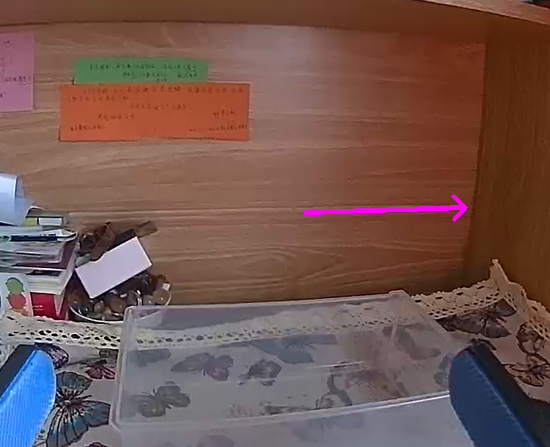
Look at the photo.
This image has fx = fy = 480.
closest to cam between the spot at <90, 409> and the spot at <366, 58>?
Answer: The spot at <90, 409>
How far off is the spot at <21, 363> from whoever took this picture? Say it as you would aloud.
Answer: Nine centimetres
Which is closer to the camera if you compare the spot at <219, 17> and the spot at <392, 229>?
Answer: The spot at <219, 17>
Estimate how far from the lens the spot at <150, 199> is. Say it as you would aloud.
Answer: Fifty-one centimetres
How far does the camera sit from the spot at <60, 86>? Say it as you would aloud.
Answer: Forty-five centimetres
